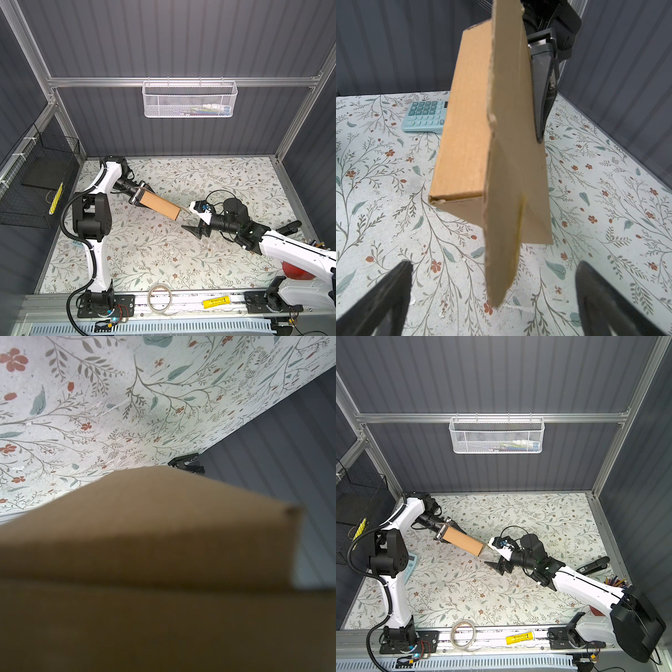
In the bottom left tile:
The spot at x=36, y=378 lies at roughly 12.7 cm from the camera.
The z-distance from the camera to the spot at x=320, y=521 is 69.5 cm.
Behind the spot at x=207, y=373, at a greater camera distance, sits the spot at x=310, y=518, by 44.4 cm.
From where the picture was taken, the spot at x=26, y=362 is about 11.4 cm away.
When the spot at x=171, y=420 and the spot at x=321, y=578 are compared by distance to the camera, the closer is the spot at x=171, y=420.
